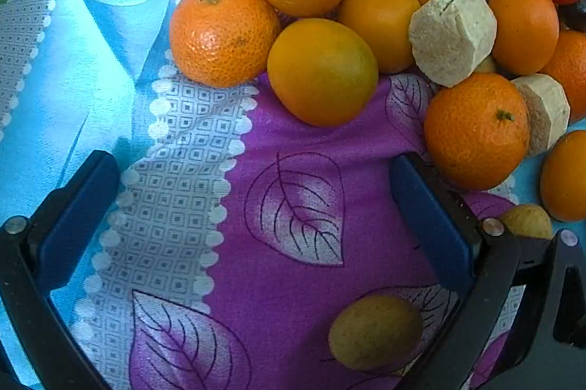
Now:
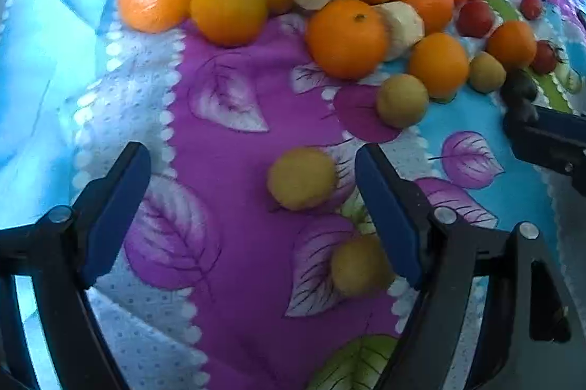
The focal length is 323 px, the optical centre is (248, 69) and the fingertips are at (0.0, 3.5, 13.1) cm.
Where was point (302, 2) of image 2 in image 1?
[426, 69]
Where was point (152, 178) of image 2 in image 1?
[178, 309]
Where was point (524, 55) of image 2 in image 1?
out of view
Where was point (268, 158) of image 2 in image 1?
[336, 305]
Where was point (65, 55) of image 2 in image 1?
[98, 107]
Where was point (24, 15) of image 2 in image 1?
[61, 41]
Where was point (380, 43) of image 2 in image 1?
[521, 153]
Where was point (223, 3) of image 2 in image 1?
[315, 67]
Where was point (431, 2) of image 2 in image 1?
[583, 83]
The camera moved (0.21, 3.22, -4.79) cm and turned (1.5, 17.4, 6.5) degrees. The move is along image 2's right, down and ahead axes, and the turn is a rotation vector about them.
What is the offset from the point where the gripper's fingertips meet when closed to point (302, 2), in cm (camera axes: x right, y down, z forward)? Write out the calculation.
In image 1: (426, 69)
Lens distortion: significant, but it mostly cancels in the depth
With the camera's turn undone = (426, 69) rotated by (-1.5, -17.4, -6.5) degrees = (313, 64)
Parallax in y = 64 - 2 = 62 px
Pixels from centre = 64 - 69 = -5 px
Depth = (focal length × move down - pixels from centre × move ahead) / parallax = (323 × 3.22 - (-5) × (-4.79)) / 62 = (1040.06 - 23.95) / 62 = 1016.11 / 62 = 16.4 cm
Right of the camera = (x - centre x) × depth / focal length = (302 - 248) × 16.4 / 323 = 2.7 cm
Down from the camera = (y - centre y) × depth / focal length = (2 - 69) × 16.4 / 323 = -3.4 cm
Offset = (right, down, depth) - fingertips = (2.7, -3.4, 16.4) - (0.0, 3.5, 13.1) = (2.7, -6.9, 3.3) cm
Between the fingers? no
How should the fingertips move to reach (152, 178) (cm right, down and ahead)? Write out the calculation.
In image 1: (178, 309)
Lens distortion: too large to triangulate
Depth by eye ≈ 11.2 cm
Right of the camera ≈ -3.6 cm
Down from the camera ≈ 4.1 cm
Offset = (right, down, depth) - fingertips = (-3.6, 4.1, 11.2) - (0.0, 3.5, 13.1) = (-3.6, 0.6, -1.9) cm
Between the fingers? maybe
